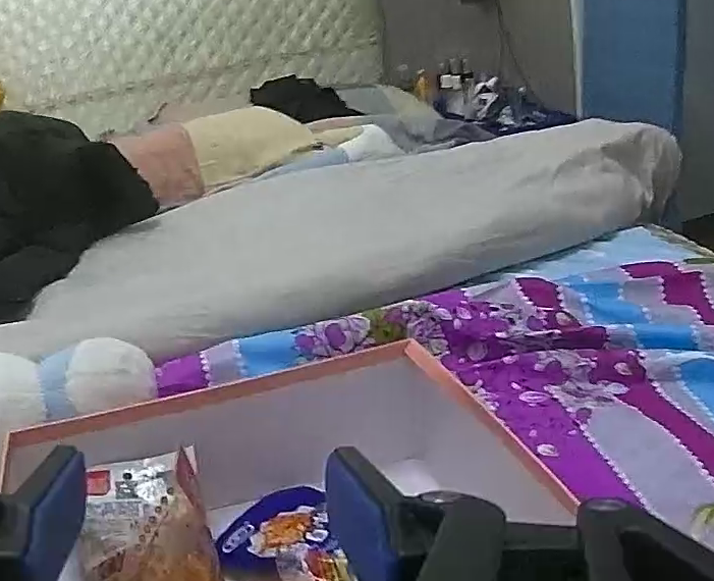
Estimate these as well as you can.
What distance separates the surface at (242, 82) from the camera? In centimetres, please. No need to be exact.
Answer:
about 210 centimetres
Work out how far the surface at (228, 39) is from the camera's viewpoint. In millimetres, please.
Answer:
about 2053 millimetres
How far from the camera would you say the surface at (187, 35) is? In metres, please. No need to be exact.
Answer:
about 2.01 metres
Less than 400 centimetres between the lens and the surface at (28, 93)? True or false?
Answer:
true
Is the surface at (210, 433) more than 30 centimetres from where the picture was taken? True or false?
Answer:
true
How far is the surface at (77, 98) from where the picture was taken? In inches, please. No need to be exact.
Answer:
about 77 inches
